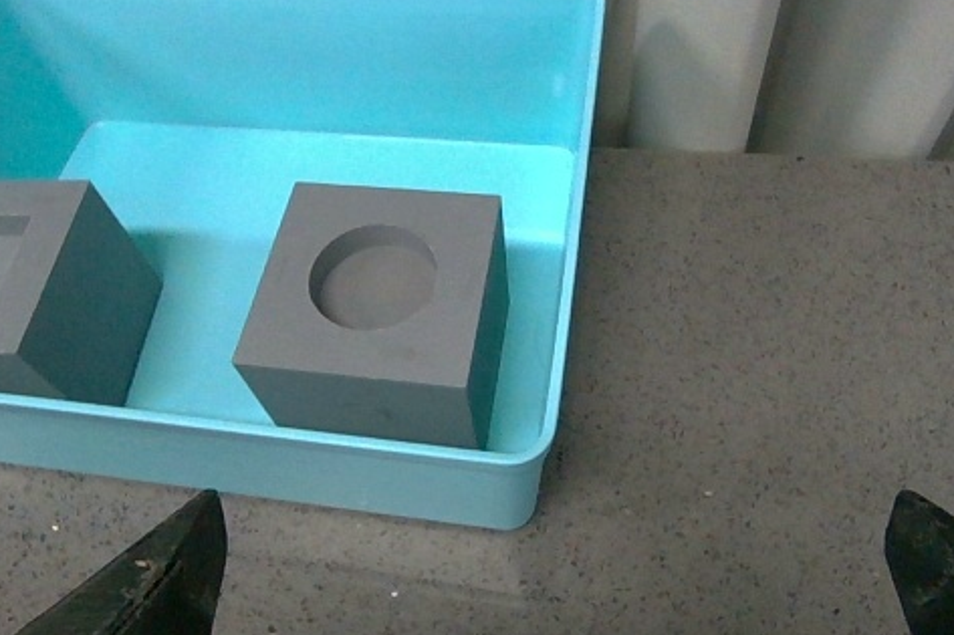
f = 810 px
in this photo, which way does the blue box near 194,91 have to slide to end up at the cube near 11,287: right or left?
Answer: Left
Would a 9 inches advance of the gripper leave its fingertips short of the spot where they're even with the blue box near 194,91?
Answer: Yes
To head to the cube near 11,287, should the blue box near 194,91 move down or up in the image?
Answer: Down
